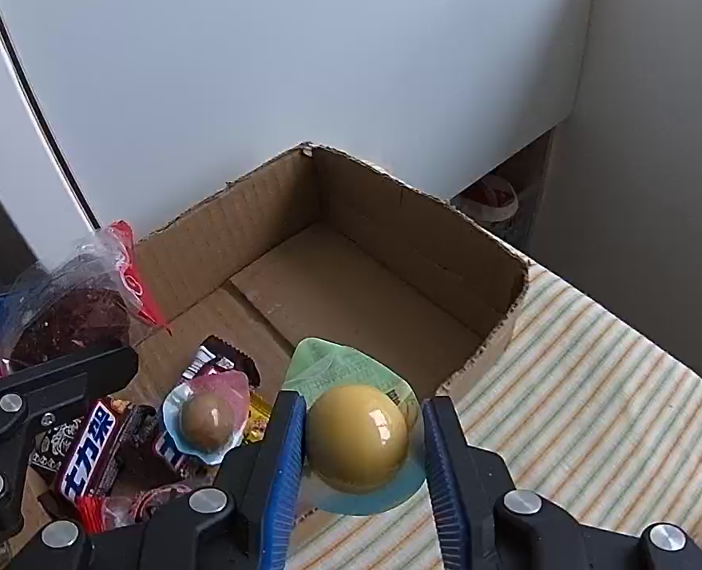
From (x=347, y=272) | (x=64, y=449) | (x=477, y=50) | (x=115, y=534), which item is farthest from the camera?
(x=477, y=50)

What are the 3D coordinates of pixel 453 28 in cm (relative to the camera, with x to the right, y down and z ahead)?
(8.8, -22.3, 37.9)

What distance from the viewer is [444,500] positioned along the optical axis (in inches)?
3.39

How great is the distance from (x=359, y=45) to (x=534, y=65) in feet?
0.912

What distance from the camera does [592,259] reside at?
0.755m

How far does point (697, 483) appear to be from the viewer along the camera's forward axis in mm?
192

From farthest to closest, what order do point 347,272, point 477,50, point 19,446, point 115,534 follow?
point 477,50 → point 347,272 → point 19,446 → point 115,534

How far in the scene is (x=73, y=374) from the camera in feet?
0.414

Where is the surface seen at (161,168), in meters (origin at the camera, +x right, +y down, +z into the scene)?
(-0.115, -0.071, 0.278)

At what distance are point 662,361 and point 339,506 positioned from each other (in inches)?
8.71

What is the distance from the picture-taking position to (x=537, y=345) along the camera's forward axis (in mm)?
258

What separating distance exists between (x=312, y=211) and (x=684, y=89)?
501 mm

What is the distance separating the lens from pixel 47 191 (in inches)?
8.88

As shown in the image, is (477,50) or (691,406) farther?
(477,50)

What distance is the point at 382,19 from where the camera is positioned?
325mm

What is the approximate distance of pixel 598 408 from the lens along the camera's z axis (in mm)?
229

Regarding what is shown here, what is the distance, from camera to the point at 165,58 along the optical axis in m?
0.238

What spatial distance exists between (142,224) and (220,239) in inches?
2.21

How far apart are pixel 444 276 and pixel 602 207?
54.8cm

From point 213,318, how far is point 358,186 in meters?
0.116

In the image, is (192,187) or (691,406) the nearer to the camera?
(691,406)

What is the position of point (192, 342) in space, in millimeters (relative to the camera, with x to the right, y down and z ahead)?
(-93, 34, 275)

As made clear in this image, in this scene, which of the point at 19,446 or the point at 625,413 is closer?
the point at 19,446
